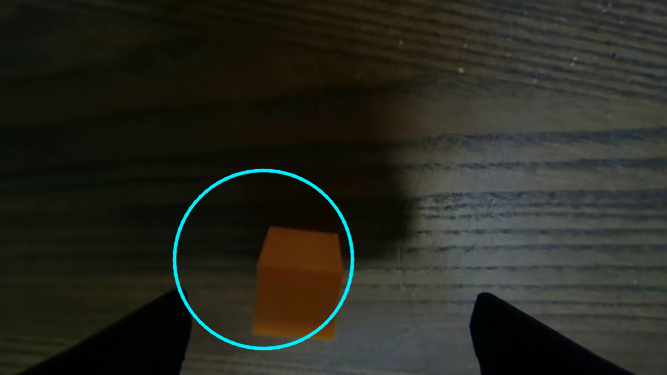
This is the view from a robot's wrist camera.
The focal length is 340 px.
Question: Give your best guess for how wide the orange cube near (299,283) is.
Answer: Roughly 2.4 centimetres

